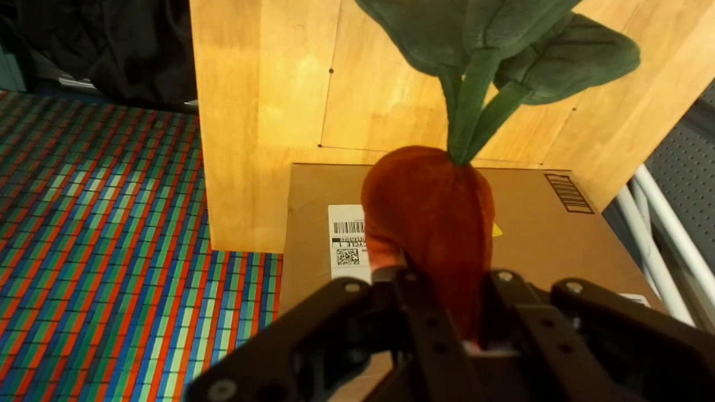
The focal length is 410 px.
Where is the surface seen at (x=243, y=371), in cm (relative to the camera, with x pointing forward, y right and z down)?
(8.8, -2.4, 3.6)

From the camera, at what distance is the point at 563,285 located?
12.3 cm

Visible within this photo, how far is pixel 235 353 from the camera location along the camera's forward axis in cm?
9.3

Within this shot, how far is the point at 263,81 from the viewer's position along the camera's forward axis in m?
0.462

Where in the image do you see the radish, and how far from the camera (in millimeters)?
[430,206], 143 millimeters

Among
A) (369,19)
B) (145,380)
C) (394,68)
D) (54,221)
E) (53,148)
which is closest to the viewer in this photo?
(369,19)

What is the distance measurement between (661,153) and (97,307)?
1.439m

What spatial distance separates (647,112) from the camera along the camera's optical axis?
1.723ft

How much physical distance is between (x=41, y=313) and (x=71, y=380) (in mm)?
161

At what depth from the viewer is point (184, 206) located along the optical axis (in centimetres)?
105.7

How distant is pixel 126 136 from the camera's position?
1.196 meters

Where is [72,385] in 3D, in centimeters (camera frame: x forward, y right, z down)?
(73.3, -50.4, 32.7)

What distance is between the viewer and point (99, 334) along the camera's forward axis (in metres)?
0.800

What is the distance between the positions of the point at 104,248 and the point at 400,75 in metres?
0.808

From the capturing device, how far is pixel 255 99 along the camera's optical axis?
47.7cm

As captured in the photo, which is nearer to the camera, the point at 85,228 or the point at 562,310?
the point at 562,310

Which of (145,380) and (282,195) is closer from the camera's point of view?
(282,195)

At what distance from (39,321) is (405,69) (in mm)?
834
